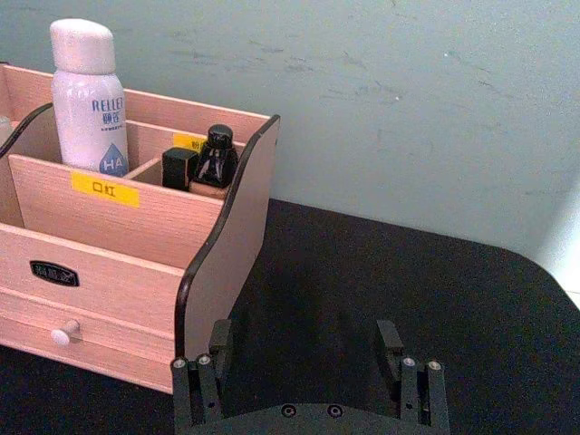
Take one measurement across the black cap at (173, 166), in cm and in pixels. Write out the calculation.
Physical size ≈ 2.2 cm
Edges: (161, 164), (194, 171)
Size in pixels = √((194 - 161)² + (171 - 164)²) = 34 px
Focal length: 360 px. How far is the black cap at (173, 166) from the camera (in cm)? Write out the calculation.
Depth = focal length · physical size / size in pixels = 360 · 2.2 / 34 = 23.3 cm
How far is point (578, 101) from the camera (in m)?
0.373
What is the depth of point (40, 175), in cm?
24.5
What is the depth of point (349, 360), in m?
0.267
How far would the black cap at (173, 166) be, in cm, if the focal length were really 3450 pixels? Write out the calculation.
Depth = focal length · physical size / size in pixels = 3450 · 2.2 / 34 = 223.2 cm
